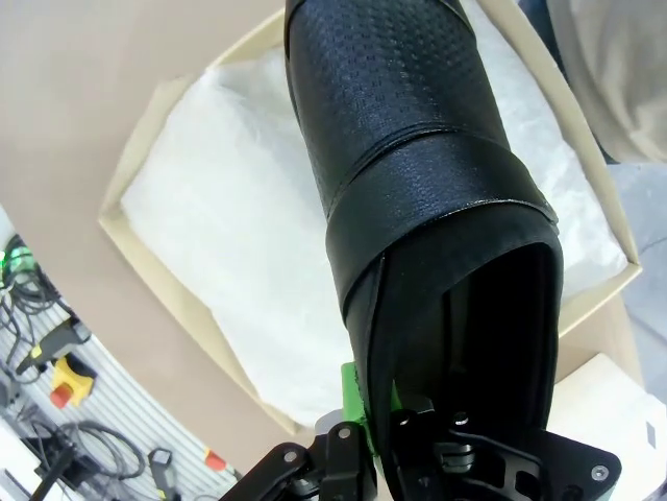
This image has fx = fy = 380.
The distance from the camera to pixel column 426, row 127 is 10.0 cm.
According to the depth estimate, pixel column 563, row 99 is 22.7 cm from the camera.
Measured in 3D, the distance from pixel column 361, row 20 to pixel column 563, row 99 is 20.1 cm.
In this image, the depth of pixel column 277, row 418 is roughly 48.5 cm.
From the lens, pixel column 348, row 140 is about 11.0 cm away.
